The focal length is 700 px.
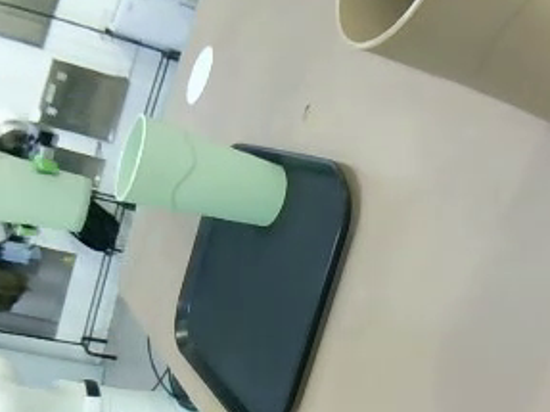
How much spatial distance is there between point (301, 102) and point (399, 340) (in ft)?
1.06

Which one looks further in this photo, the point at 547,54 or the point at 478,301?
the point at 478,301

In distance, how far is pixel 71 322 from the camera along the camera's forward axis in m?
4.43

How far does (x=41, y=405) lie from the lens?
1.01 meters

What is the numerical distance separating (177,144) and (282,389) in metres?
0.25

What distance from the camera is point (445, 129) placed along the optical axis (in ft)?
1.63

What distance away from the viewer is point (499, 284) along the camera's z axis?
1.342 feet

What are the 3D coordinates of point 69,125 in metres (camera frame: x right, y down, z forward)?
(-1.294, -0.526, 4.278)

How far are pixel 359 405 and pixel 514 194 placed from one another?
200mm

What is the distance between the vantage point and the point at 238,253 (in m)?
0.77

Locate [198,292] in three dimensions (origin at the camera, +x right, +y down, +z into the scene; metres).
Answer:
(-0.094, 0.104, 0.842)

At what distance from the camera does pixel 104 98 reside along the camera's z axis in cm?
435.2

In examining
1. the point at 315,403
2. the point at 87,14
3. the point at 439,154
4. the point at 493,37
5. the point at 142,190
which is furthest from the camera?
the point at 87,14

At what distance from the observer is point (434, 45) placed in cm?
29.4

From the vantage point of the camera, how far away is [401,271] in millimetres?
500

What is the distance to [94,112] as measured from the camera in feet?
14.23

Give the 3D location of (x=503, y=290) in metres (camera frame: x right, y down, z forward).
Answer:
(0.138, 0.049, 0.403)

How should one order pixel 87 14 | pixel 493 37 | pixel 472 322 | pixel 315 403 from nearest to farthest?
1. pixel 493 37
2. pixel 472 322
3. pixel 315 403
4. pixel 87 14

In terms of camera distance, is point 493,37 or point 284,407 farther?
point 284,407

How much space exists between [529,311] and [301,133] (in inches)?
14.72

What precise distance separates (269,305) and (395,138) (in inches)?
8.41

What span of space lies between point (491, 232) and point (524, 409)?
116 millimetres

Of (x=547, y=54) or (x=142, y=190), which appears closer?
(x=547, y=54)
